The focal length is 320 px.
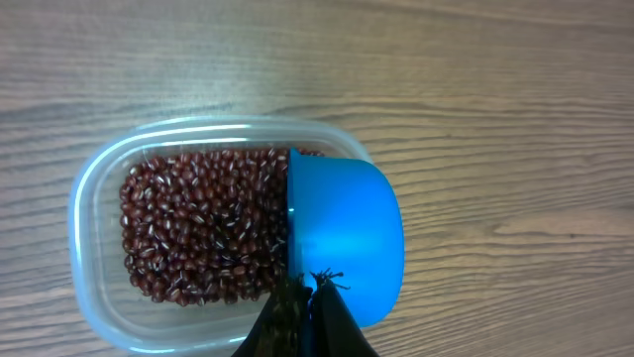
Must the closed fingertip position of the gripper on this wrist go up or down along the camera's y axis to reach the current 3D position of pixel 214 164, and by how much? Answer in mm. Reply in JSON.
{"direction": "up", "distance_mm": 42}

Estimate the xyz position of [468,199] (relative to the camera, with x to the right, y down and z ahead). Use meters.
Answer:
(0.146, 0.022, 0.304)

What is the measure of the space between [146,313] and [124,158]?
9.9cm

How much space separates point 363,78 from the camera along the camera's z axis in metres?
0.268

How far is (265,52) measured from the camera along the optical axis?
0.242 m

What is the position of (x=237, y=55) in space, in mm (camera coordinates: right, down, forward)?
(-57, -89, 235)

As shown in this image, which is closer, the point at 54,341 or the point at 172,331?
the point at 172,331

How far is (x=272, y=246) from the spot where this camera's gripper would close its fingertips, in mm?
102

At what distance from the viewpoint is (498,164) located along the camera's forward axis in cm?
31.5

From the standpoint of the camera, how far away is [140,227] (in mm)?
181

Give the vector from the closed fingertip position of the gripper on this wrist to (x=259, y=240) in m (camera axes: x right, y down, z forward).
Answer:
(-0.033, 0.003, 0.096)

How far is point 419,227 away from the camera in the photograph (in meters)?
0.288

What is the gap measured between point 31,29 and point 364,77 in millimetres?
228

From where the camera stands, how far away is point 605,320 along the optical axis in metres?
0.369

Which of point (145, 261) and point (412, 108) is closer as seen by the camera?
point (145, 261)

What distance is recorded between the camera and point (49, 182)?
7.93 inches

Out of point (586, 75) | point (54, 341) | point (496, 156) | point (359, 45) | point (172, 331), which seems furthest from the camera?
point (586, 75)

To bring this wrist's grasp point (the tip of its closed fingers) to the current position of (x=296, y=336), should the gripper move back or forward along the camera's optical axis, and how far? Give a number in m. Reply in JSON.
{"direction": "back", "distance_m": 0.034}

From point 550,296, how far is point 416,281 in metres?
0.173

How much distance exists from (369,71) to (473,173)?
0.139 meters

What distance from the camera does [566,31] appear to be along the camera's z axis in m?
0.341

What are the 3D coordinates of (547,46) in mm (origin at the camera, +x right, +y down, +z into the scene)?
(244, -137, 332)

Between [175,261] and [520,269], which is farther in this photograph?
[520,269]

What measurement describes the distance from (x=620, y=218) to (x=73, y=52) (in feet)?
1.825

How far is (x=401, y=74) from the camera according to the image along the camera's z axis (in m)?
0.279

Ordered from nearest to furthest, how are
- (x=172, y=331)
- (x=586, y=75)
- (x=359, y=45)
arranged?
(x=172, y=331) → (x=359, y=45) → (x=586, y=75)

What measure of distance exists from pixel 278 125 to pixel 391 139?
0.134 metres
